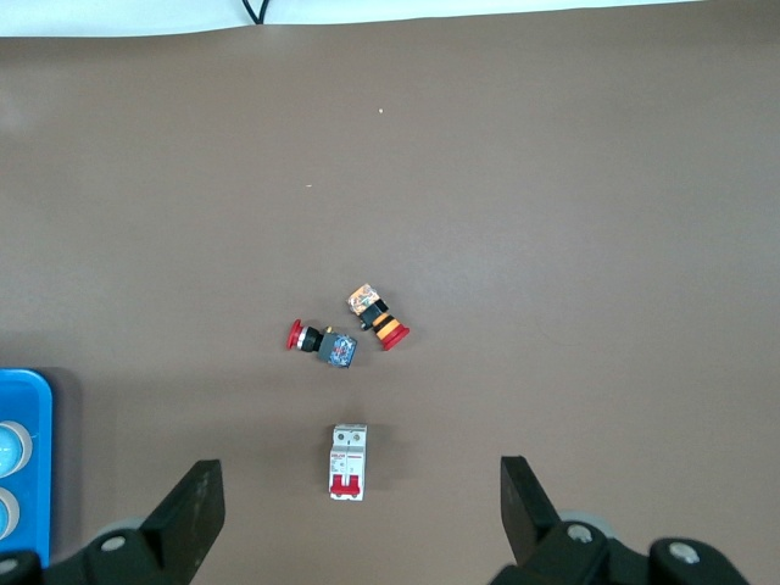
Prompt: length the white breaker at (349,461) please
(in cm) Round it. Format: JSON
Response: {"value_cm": 8}

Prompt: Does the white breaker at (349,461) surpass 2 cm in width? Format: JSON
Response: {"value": true}

